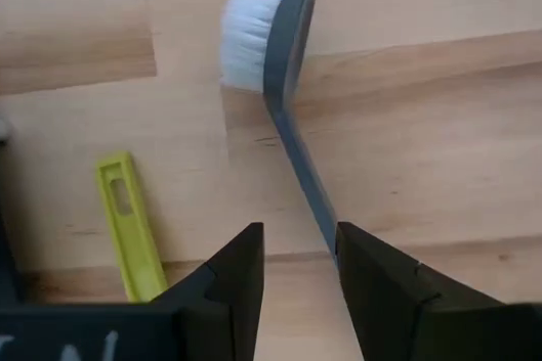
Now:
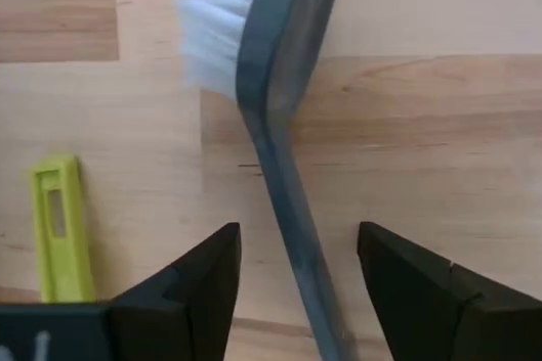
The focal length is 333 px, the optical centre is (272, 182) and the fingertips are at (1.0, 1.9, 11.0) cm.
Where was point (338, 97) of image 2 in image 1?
[322, 83]
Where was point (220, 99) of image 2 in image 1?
[242, 95]
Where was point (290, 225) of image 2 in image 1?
[304, 177]
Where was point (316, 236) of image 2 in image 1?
[322, 187]
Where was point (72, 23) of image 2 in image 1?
[116, 51]
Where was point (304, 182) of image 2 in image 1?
[307, 144]
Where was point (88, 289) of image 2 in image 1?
[154, 254]
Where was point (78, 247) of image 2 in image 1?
[143, 221]
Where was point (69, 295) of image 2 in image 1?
[140, 264]
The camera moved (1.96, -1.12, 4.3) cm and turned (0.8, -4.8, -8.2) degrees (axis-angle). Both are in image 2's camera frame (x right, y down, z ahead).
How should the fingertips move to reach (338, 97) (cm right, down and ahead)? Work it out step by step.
Same point in image 1: (322, 83)
Lens distortion: small
With the camera's turn undone = (322, 83) rotated by (-0.8, 4.8, 8.2) degrees = (364, 97)
Disparity in x = 364 - 338 = 26 px
Pixels from centre = 364 - 272 = 92 px
Depth = (focal length * move right - pixels from centre * move ahead) / disparity = (333 * 1.96 - 92 * 4.3) / 26 = (652.68 - 395.6) / 26 = 257.08 / 26 = 9.9 cm
Right of the camera = (x - centre x) * depth / focal length = (338 - 272) * 9.9 / 333 = 2.0 cm
Down from the camera = (y - centre y) * depth / focal length = (97 - 182) * 9.9 / 333 = -2.5 cm
Offset = (right, down, depth) - fingertips = (2.0, -2.5, 9.9) - (1.0, 1.9, 11.0) = (1.0, -4.4, -1.1) cm
Between the fingers? no
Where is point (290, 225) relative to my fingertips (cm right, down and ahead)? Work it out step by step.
Same point in image 1: (304, 177)
Lens distortion: small
With the camera's turn undone = (304, 177) rotated by (-0.8, 4.8, 8.2) degrees = (332, 188)
Disparity in x = 332 - 290 = 42 px
Pixels from centre = 332 - 272 = 60 px
Depth = (focal length * move right - pixels from centre * move ahead) / disparity = (333 * 1.96 - 60 * 4.3) / 42 = (652.68 - 258) / 42 = 394.68 / 42 = 9.4 cm
Right of the camera = (x - centre x) * depth / focal length = (290 - 272) * 9.4 / 333 = 0.5 cm
Down from the camera = (y - centre y) * depth / focal length = (225 - 182) * 9.4 / 333 = 1.2 cm
Offset = (right, down, depth) - fingertips = (0.5, 1.2, 9.4) - (1.0, 1.9, 11.0) = (-0.5, -0.7, -1.6) cm
Between the fingers? maybe
